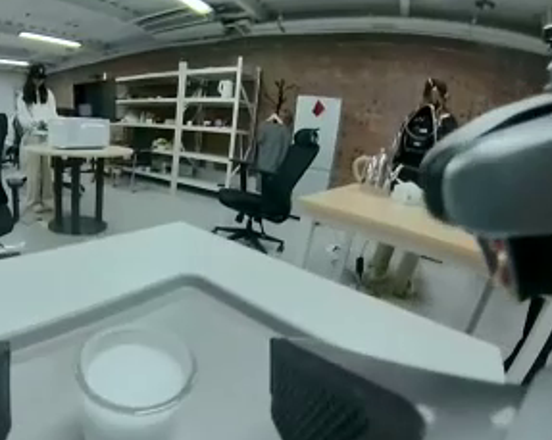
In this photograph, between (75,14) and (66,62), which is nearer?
(75,14)

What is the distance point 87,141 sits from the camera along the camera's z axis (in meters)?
1.621

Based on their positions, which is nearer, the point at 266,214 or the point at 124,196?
the point at 266,214

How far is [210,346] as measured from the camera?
211mm

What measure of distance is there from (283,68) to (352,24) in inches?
37.80

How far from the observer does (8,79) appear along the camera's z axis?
3316 mm

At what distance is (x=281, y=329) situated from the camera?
0.820ft

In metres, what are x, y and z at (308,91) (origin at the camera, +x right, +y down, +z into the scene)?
(0.453, -1.502, 3.455)

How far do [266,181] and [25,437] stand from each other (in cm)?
196.9

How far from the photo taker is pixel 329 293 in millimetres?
356

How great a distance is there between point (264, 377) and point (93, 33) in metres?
5.406

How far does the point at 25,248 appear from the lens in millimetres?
1326

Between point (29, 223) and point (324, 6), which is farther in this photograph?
point (324, 6)

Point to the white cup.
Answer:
(135, 402)

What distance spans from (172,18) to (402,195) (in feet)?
11.708

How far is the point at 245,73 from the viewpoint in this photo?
3.525 metres

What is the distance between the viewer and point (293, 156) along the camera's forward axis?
7.033 ft

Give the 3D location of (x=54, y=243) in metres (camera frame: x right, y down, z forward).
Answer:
(-1.410, 0.173, 1.513)
